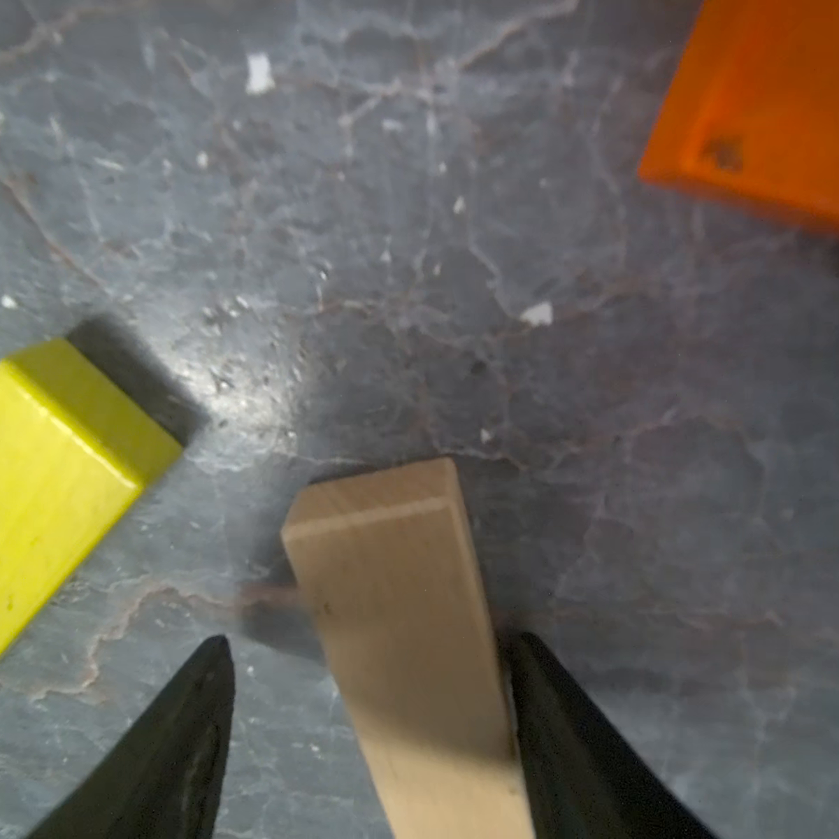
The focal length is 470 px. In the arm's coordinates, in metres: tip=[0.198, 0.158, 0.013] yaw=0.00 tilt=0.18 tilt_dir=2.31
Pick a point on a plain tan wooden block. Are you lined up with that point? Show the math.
Plain tan wooden block: at (378, 543)
Spot straight below the gripper: (376, 674)
Error right in the image ~ 0.001 m
Error up in the image ~ 0.036 m
Image right, in the arm's axes = (cos(yaw), sin(yaw)) = (cos(0.00), sin(0.00)) = (1.000, 0.000)
Image up, in the arm's axes = (-sin(yaw), cos(yaw)) = (0.000, 1.000)
Move = error right * image right + error up * image up = 0.001 * (1.000, 0.000) + 0.036 * (0.000, 1.000) = (0.001, 0.036) m
New position = tip + move = (0.198, 0.158) + (0.001, 0.036) = (0.199, 0.194) m
Length of the move = sqrt(0.001**2 + 0.036**2) = 0.036 m
Lined up (within 0.02 m)? 0.036 >= 0.02, so no
